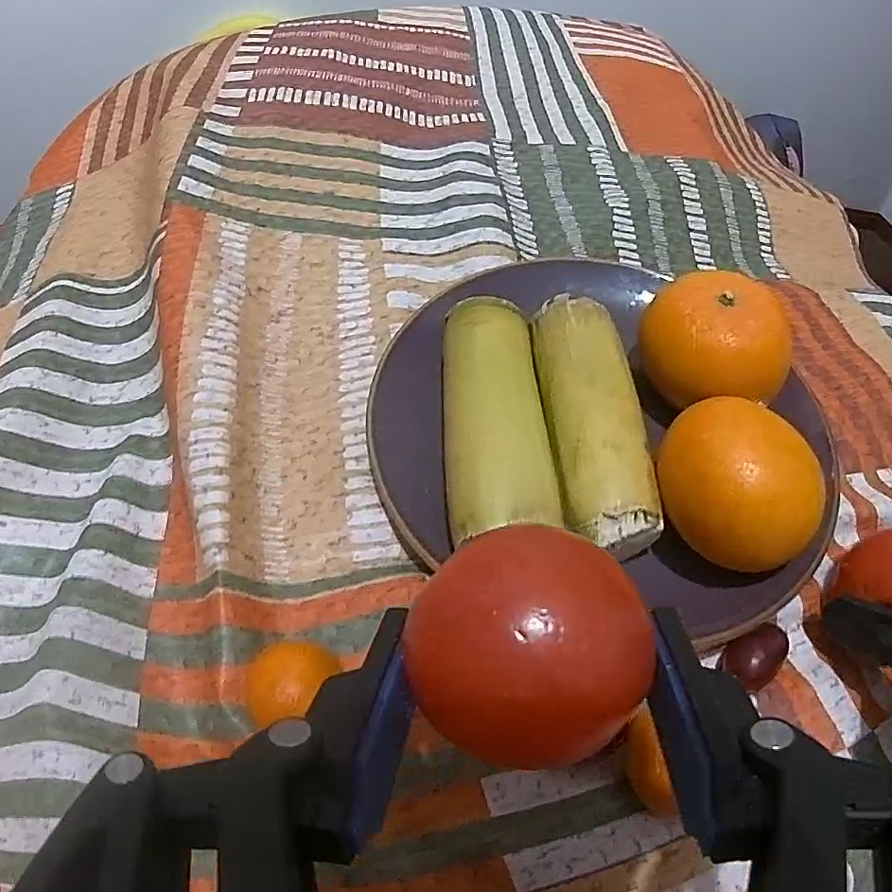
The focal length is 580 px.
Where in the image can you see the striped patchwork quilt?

(59, 452)

